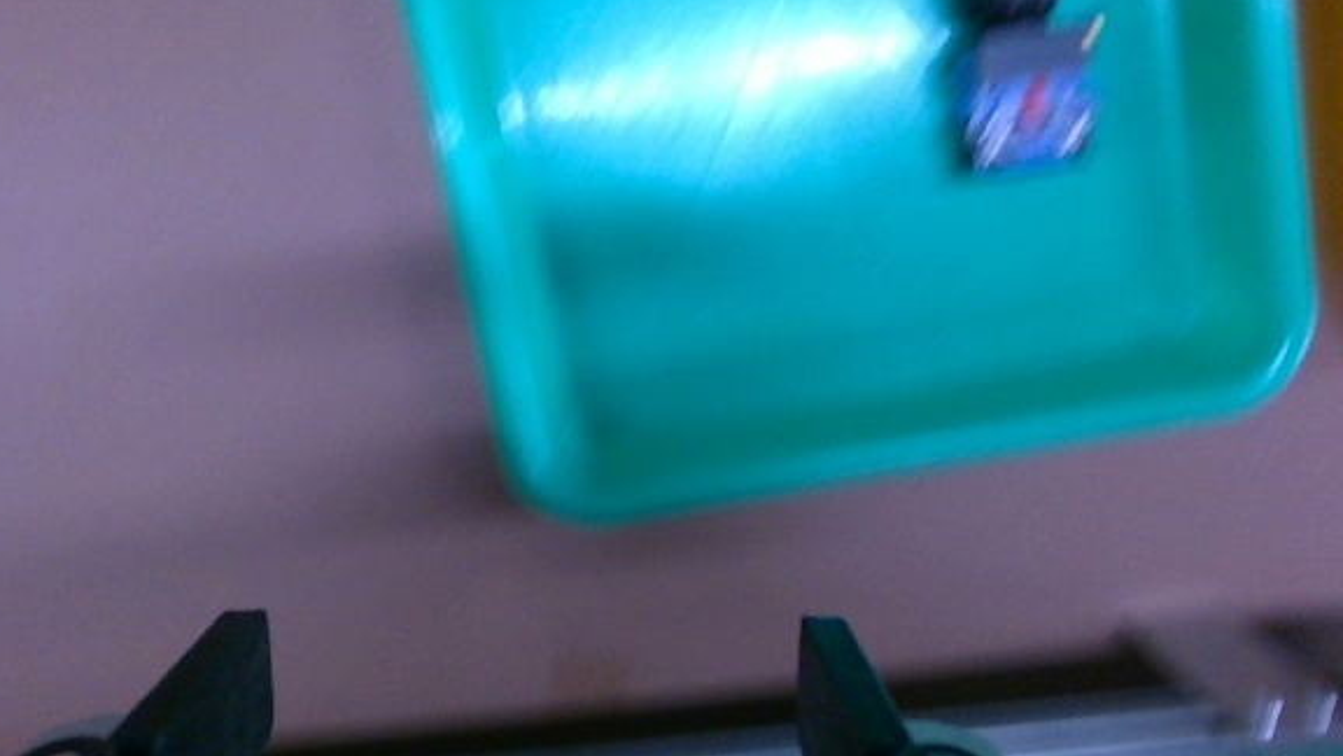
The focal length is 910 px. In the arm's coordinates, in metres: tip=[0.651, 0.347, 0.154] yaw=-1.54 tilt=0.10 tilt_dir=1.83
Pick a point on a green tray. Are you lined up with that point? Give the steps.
Green tray: at (551, 449)
Going straight down, the gripper lands at: (607, 423)
Offset right in the image ~ -0.018 m
Offset up in the image ~ -0.004 m
Image right, in the arm's axes = (cos(yaw), sin(yaw)) = (cos(-1.54), sin(-1.54)) = (0.031, -1.000)
Image up, in the arm's axes = (-sin(yaw), cos(yaw)) = (1.000, 0.031)
Move = offset right * image right + offset up * image up = -0.018 * (0.031, -1.000) + (-0.004) * (1.000, 0.031) = (-0.005, 0.018) m
Goal = tip + move = (0.651, 0.347) + (-0.005, 0.018) = (0.646, 0.365) m
Distance to move = sqrt((-0.005)**2 + 0.018**2) = 0.019 m
Lined up (within 0.02 m)? 0.019 < 0.02, so yes
